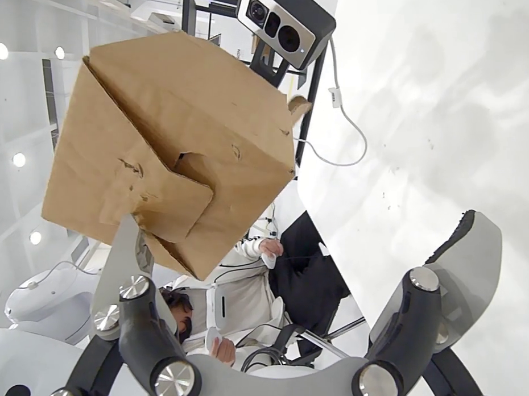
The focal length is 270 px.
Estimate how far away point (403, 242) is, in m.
0.315
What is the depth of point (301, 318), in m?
0.922
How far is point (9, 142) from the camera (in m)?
3.264
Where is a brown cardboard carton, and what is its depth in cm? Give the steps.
Location: (174, 135)
Edge pixels: (69, 108), (280, 191)
Apparent span = √((280 - 69)² + (191 - 108)²) = 227 px
Real span ≈ 7.9 cm
Depth = focal length × real span / apparent span = 270 × 7.9 / 227 = 9.4 cm
